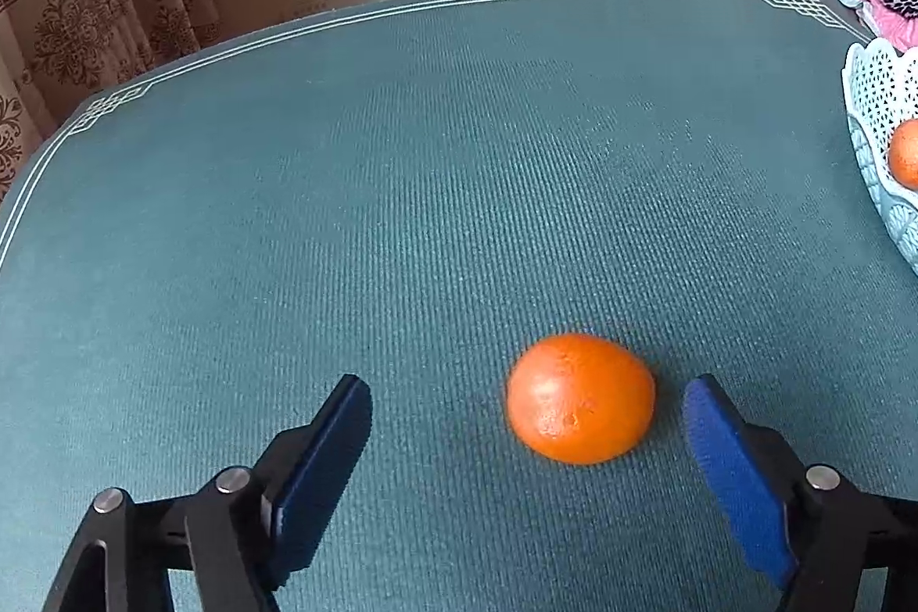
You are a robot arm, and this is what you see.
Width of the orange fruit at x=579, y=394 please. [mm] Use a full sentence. The width across the orange fruit at x=579, y=394 works out to 40 mm.
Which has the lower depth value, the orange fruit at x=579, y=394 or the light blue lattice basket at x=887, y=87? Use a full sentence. Comparing how far the orange fruit at x=579, y=394 and the light blue lattice basket at x=887, y=87 are from the camera, the nearer is the orange fruit.
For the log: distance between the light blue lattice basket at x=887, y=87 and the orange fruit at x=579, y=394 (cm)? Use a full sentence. The orange fruit at x=579, y=394 lies at a distance from the light blue lattice basket at x=887, y=87 of about 26.2 cm.
